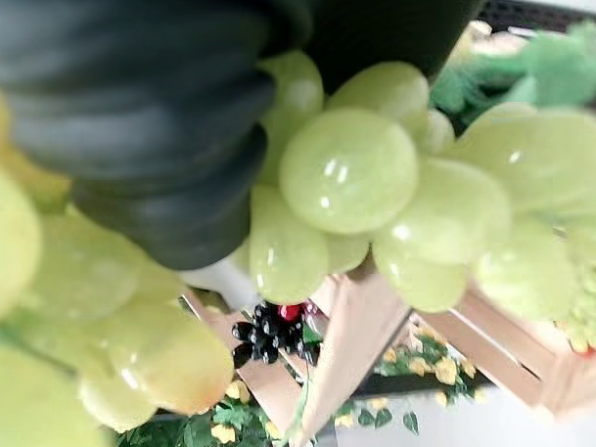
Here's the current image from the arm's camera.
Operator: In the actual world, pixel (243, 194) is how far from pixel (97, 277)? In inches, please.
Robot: 1.5
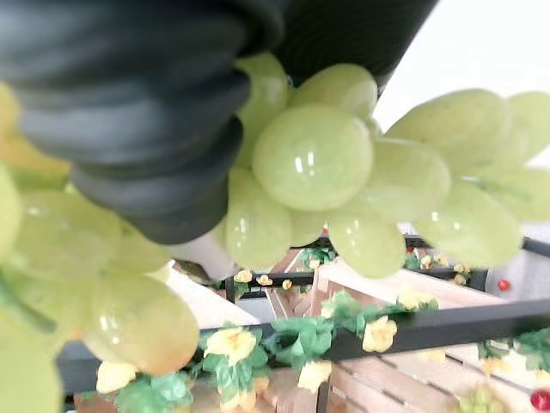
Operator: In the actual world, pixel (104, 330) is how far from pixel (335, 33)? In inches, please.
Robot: 3.6
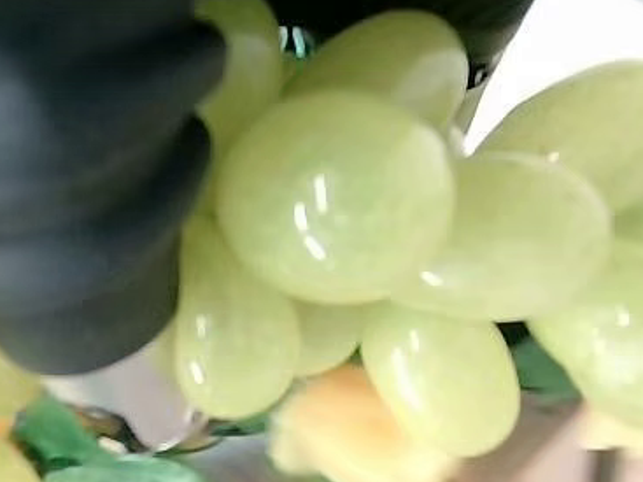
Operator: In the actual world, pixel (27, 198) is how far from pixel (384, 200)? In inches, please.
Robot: 1.5
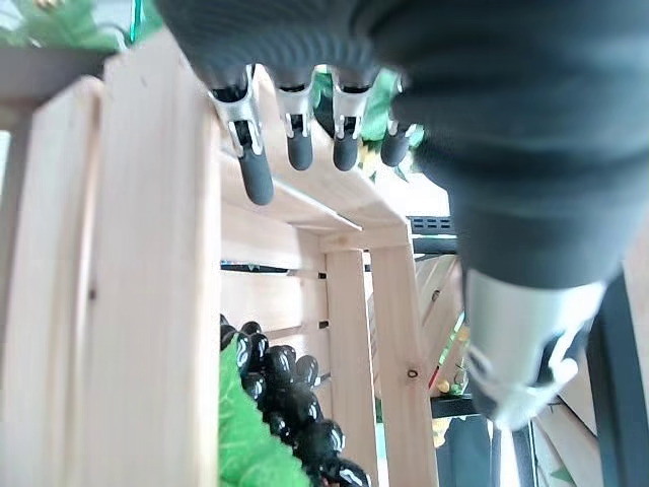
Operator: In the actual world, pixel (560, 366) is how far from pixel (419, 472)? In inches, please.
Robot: 15.4
